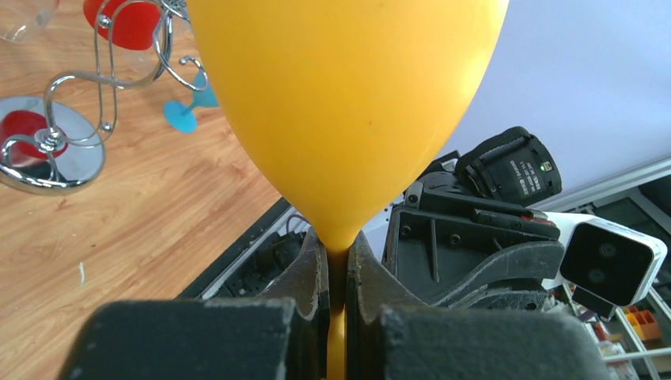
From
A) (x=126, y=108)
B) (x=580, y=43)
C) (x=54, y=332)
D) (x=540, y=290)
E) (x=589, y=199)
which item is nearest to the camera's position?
(x=540, y=290)

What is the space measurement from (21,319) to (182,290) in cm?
20.2

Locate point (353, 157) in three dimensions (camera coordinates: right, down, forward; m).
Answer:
(0.003, -0.009, 0.083)

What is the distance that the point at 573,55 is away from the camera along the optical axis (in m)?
0.672

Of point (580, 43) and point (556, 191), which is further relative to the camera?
point (580, 43)

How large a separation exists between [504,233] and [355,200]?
141 mm

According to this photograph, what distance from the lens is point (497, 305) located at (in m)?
0.202

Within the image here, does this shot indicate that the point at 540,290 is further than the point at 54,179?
No

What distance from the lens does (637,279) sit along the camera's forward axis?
0.651ft

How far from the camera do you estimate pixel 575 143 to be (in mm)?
743

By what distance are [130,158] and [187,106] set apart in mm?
206

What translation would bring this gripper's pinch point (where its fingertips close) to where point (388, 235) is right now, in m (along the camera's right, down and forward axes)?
(0.028, 0.006, 0.041)

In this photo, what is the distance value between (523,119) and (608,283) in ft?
2.068

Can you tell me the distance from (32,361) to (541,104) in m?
0.929

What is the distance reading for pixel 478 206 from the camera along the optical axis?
0.216 meters

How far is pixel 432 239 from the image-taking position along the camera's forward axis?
190mm

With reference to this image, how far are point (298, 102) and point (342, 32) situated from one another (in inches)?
0.68

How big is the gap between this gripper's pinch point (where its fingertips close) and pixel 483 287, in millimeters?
95

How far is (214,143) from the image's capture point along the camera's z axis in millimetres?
760

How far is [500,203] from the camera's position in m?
0.220

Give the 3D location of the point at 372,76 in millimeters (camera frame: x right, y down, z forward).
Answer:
(7, -25, 73)

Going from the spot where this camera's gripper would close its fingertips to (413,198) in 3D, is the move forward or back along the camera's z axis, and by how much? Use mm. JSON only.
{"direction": "forward", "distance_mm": 66}

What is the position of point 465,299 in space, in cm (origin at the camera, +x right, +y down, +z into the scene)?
(6.3, 5.4, 17.3)

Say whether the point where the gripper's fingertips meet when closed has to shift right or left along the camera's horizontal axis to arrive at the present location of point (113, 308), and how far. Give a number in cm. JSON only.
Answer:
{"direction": "left", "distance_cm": 2.1}

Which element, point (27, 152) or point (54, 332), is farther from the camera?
point (27, 152)

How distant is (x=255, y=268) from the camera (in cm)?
69.1

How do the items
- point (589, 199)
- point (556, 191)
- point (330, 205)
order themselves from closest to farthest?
point (330, 205) → point (556, 191) → point (589, 199)
